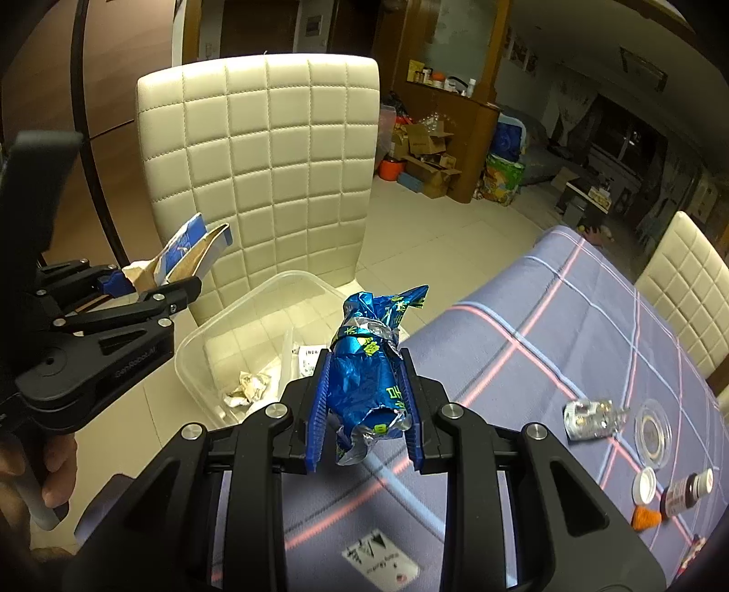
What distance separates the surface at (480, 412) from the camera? It's about 17.8 cm away.
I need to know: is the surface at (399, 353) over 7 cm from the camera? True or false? true
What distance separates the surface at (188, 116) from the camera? About 26.0 cm from the camera.
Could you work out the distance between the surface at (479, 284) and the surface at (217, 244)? 150.3 cm
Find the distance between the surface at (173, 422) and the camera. Somewhere near 73.8 cm.
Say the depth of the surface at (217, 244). Depth: 18.1 cm.
